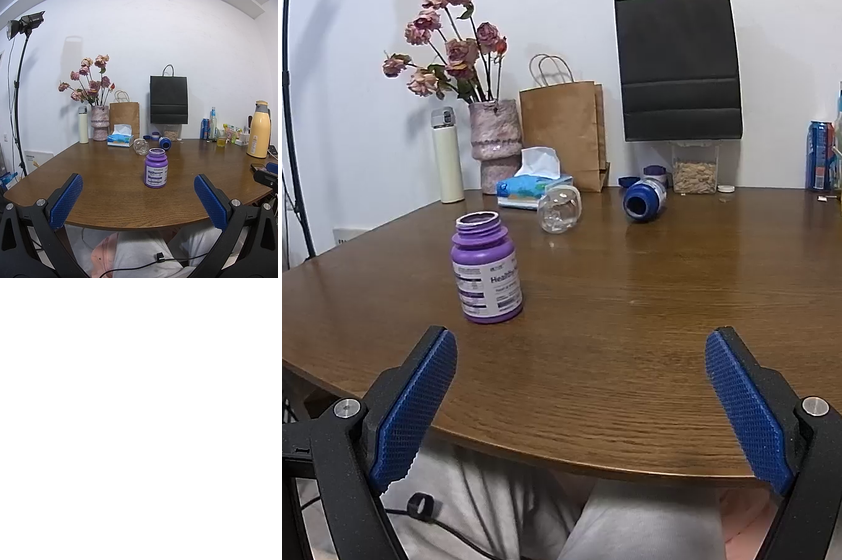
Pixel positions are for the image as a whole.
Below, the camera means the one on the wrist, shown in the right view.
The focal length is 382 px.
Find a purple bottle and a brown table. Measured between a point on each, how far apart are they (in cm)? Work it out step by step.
Purple bottle: pixel (487, 270), depth ≈ 33.4 cm
Brown table: pixel (650, 301), depth ≈ 37.2 cm
Offset in the image plane ≈ 15.7 cm
Depth offset = 37.2 − 33.4 = 3.8 cm
Distance = √(offset in the image plane² + depth offset²) = √(15.7² + 3.8²) = 16.2 cm
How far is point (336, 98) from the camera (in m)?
1.144
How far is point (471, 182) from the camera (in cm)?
106.2
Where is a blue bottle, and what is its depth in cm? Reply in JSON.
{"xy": [645, 197], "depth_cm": 61.7}
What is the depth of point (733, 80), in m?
0.669
